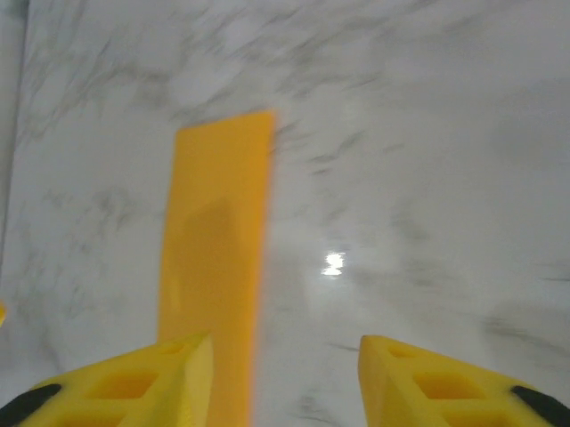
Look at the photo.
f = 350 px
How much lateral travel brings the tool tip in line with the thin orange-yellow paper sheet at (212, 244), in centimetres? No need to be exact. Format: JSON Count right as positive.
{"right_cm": -5}
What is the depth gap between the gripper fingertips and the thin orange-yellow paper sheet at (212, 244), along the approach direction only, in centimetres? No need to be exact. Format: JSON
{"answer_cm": 13}
